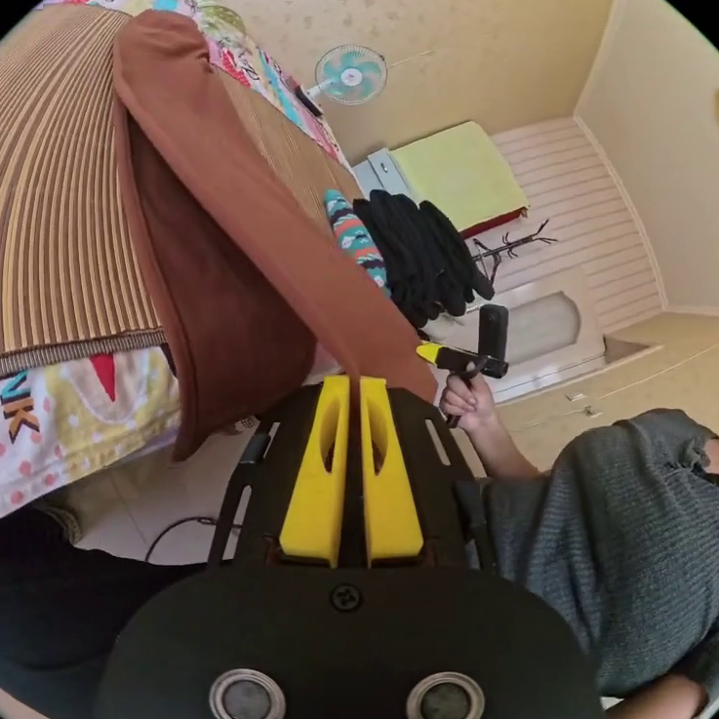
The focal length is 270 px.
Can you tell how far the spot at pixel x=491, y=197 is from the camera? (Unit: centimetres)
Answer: Around 180.9 cm.
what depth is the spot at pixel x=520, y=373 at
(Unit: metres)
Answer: 2.274 m or so.
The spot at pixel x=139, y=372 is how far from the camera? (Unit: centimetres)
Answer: Estimated at 18.2 cm.
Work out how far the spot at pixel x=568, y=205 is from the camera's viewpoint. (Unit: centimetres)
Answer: Roughly 180.7 cm from the viewpoint.
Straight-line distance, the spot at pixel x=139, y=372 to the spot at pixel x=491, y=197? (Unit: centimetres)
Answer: Close to 239.7 cm.
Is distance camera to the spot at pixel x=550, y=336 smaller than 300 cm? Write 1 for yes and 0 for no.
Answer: 1
